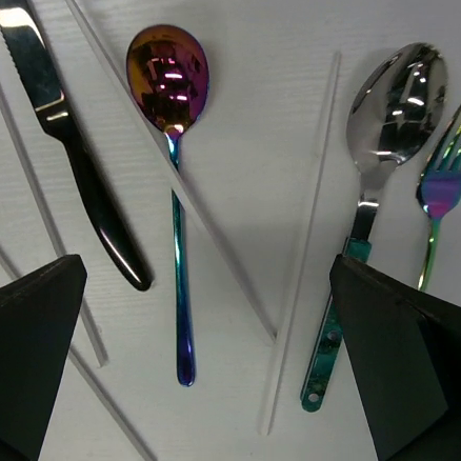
Among the iridescent fork at column 445, row 181 and the black knife at column 73, row 157, the end effector's fingertips are closer to the black knife.
Along the tool axis, the silver spoon at column 395, row 103 sits beyond the tool tip by 0.071 metres.
Measured at the fingertips, my distance to the pink-purple spoon at column 167, row 76 is 0.088 metres.
